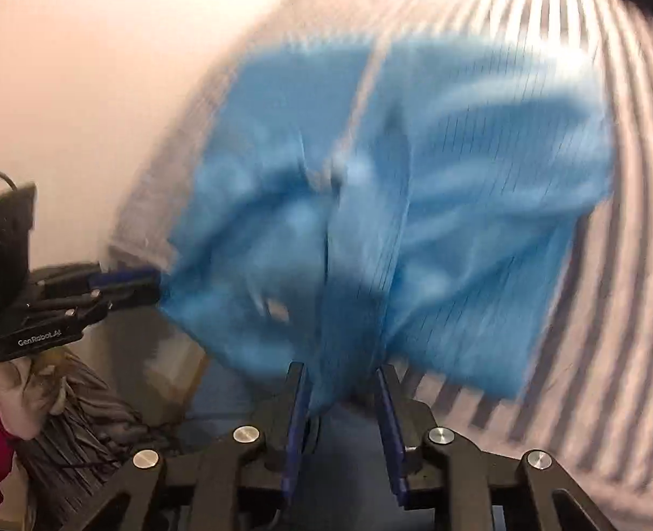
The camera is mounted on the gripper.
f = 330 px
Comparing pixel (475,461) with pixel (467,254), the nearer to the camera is pixel (475,461).
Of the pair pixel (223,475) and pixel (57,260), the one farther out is pixel (57,260).
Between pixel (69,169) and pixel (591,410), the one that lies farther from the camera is pixel (69,169).
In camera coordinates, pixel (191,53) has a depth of 18 inches.
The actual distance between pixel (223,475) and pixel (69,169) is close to 19 inches.
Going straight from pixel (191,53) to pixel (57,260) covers 16 inches.
